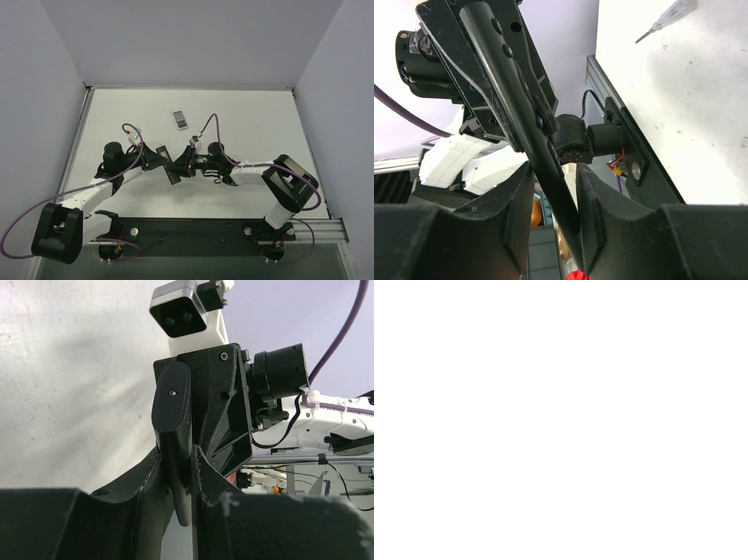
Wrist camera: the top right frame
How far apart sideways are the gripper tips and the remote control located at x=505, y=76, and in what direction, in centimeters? The lateral move that lines the hand up with the remote control located at x=505, y=76 is 2.1 centimeters left.
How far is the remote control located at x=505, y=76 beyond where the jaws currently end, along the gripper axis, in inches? The remaining forward travel before the fingers are even with the remote control located at x=505, y=76 is 0.2 inches.
